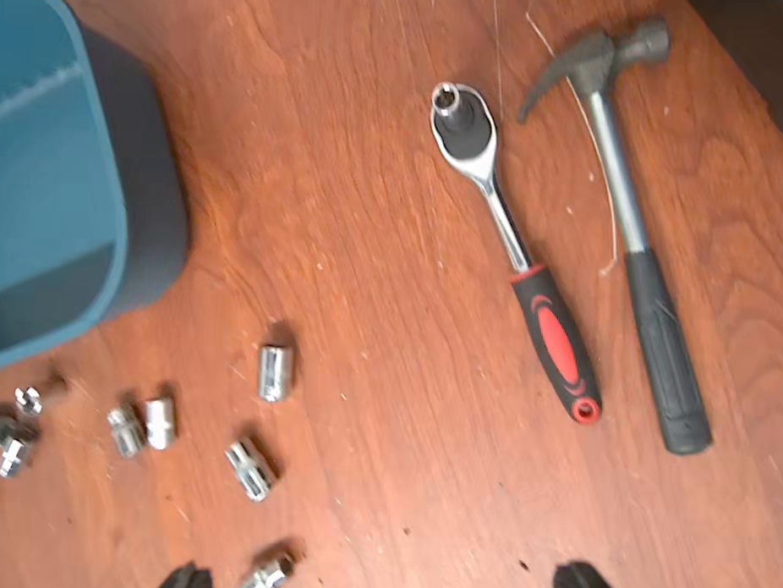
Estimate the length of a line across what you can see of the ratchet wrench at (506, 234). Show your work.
Actual span ≈ 14.7 cm
Edges: (445, 83), (583, 423)
Span in the image = √((583 - 445)² + (423 - 83)²) = 367 px
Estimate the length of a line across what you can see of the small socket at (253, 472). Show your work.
Actual span ≈ 3.2 cm
Edges: (237, 440), (266, 496)
Span in the image = √((266 - 237)² + (496 - 440)²) = 63 px
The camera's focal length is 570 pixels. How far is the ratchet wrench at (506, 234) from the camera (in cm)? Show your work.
Depth = focal length · actual span / span in the image = 570 · 14.7 / 367 = 22.8 cm
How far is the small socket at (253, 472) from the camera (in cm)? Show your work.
Depth = focal length · actual span / span in the image = 570 · 3.2 / 63 = 29.0 cm
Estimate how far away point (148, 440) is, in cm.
32.8
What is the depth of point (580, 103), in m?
0.246
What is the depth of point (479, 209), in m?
0.265
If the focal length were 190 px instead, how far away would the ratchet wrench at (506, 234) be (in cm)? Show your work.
Depth = focal length · actual span / span in the image = 190 · 14.7 / 367 = 7.6 cm
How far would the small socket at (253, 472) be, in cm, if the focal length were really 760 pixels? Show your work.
Depth = focal length · actual span / span in the image = 760 · 3.2 / 63 = 38.6 cm
